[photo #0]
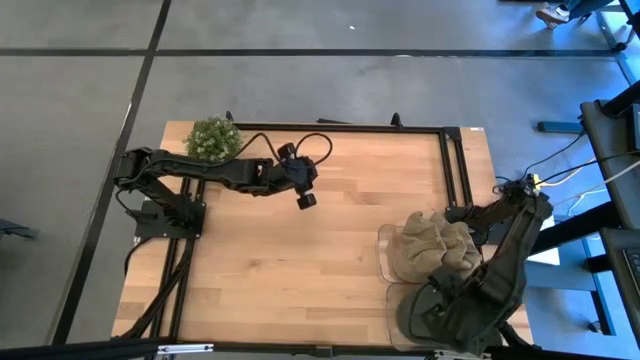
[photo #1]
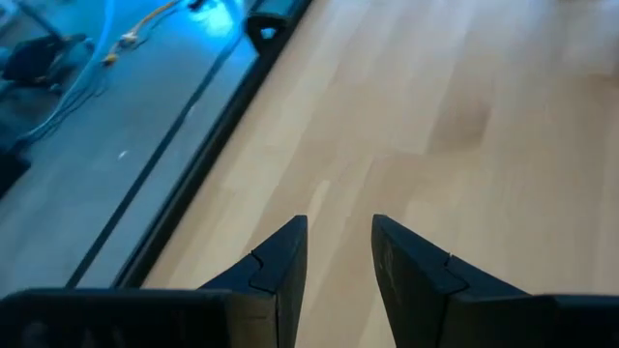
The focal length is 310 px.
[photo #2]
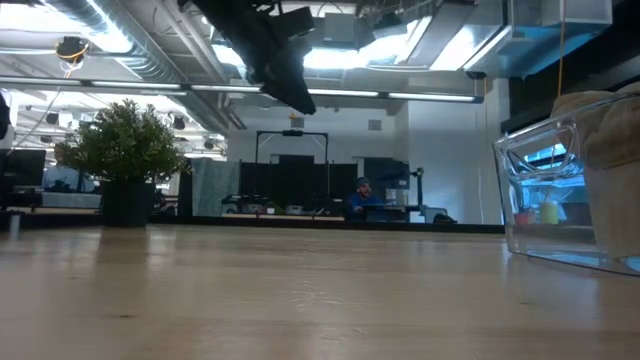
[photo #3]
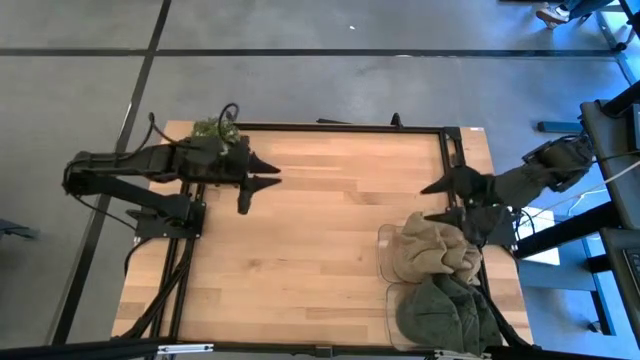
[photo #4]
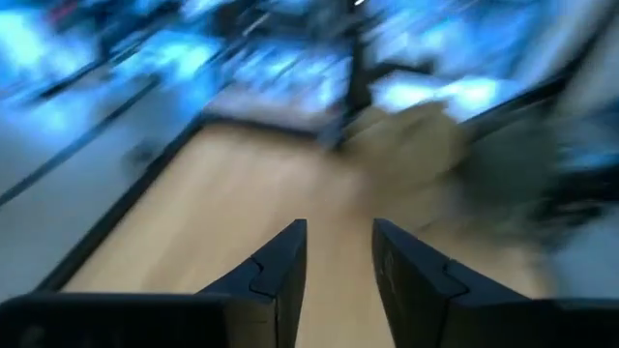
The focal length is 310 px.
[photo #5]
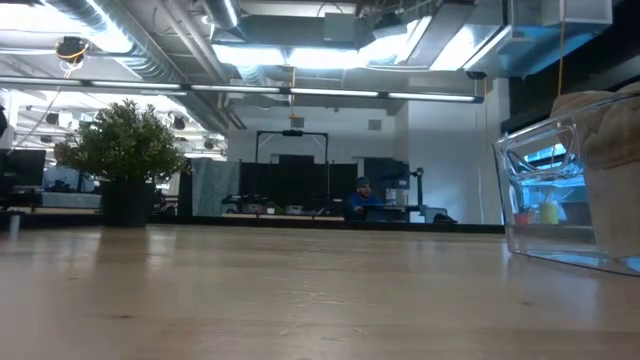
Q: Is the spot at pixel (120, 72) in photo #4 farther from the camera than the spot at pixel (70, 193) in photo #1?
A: yes
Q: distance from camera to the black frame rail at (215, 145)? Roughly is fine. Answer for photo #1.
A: 0.4 metres
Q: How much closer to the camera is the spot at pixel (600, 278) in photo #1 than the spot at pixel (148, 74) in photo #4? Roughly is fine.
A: 2.4 metres
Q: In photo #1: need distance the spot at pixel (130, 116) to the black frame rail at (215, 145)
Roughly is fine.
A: 2.0 metres
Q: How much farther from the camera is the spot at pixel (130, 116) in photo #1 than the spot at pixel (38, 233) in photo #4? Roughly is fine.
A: 0.6 metres
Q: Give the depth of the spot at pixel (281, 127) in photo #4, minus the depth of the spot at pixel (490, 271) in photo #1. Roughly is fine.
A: 0.5 metres
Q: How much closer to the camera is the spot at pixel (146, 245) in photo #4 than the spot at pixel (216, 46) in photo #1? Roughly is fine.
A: 1.7 metres
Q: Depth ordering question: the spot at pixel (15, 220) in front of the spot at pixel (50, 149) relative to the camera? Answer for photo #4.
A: yes
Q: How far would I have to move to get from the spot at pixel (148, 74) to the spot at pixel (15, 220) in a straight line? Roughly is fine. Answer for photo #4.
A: 1.5 metres
